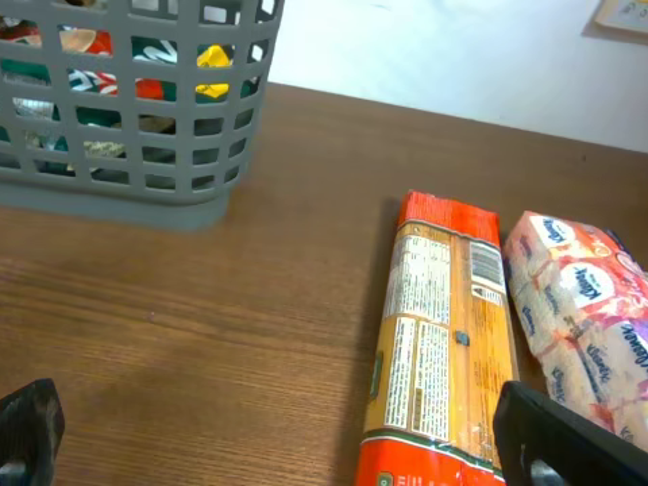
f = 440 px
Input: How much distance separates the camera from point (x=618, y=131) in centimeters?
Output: 63.8
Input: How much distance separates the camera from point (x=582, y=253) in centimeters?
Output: 32.1
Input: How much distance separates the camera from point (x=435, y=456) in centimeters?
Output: 21.1
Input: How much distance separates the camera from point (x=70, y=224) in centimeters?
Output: 31.2
